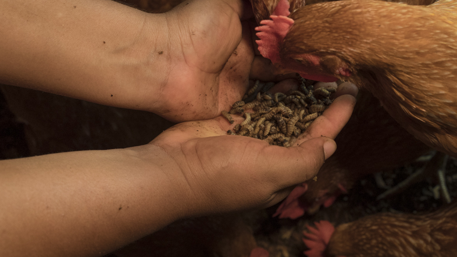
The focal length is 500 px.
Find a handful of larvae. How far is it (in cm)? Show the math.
Location: (278, 112)
Opposite edges: (229, 122), (331, 101)
Span in pixels = √((331 − 229)² + (122 − 101)²) = 104 px
Real span ≈ 8.5 cm
Depth = focal length × real span ÷ span in pixels = 500 × 8.5 ÷ 104 = 40.9 cm
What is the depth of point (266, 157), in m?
0.326
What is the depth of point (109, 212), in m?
0.289
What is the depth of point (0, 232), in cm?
25.1
